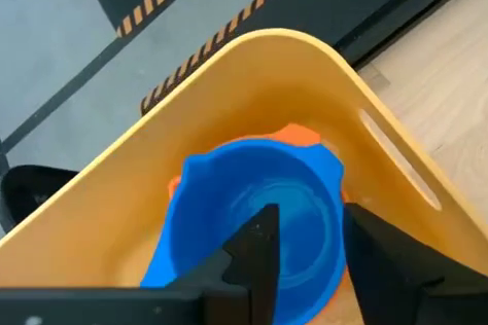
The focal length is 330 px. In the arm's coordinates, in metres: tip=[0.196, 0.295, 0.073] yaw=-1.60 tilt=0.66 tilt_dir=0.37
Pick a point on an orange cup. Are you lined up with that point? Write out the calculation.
Orange cup: pixel (301, 137)
Spot straight below the gripper: (324, 227)
Error right in the image ≈ -0.007 m
Error up in the image ≈ 0.036 m
Image right, in the arm's axes = (cos(yaw), sin(yaw)) = (cos(-1.60), sin(-1.60)) = (-0.029, -1.000)
Image up, in the arm's axes = (-sin(yaw), cos(yaw)) = (1.000, -0.029)
Move = error right · image right + error up · image up = -0.007 · (-0.029, -1.000) + 0.036 · (1.000, -0.029) = (0.036, 0.006) m
Goal = tip + move = (0.196, 0.295) + (0.036, 0.006) = (0.232, 0.301) m
Distance to move = √(0.036² + 0.006²) = 0.036 m
Lined up (within 0.02 m)? 0.036 ≥ 0.02, so no
